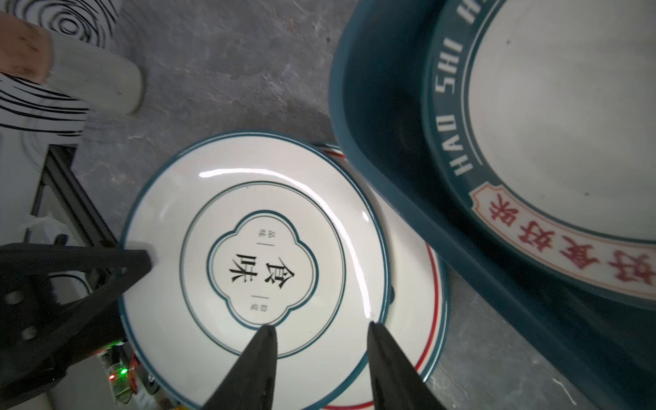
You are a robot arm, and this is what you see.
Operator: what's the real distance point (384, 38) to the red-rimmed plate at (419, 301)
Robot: ~144 millimeters.
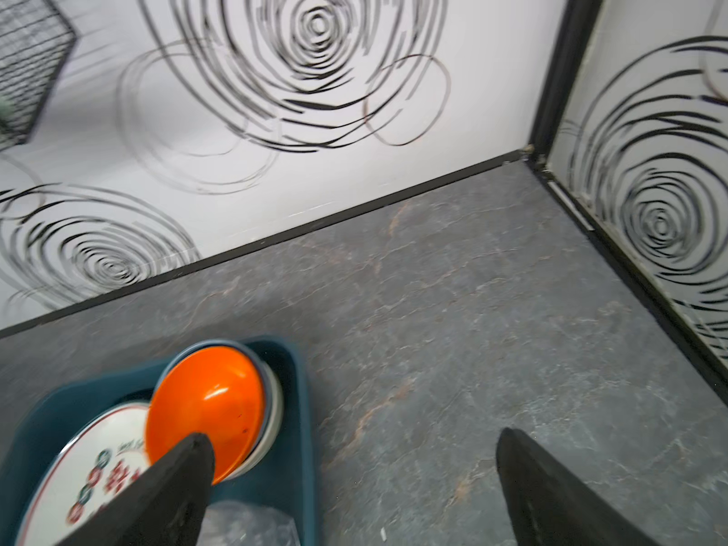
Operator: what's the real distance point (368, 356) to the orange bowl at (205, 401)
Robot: ~184 millimeters.
